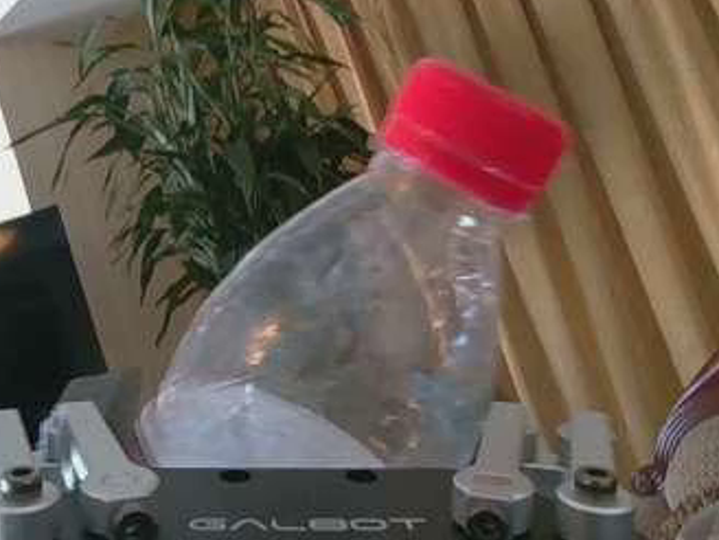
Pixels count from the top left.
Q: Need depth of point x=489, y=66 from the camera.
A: about 7.9 ft
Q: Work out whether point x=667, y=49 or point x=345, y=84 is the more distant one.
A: point x=345, y=84
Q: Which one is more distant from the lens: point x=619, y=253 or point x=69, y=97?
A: point x=69, y=97
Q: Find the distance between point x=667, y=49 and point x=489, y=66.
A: about 1.5 ft
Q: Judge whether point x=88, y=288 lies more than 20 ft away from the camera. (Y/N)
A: N
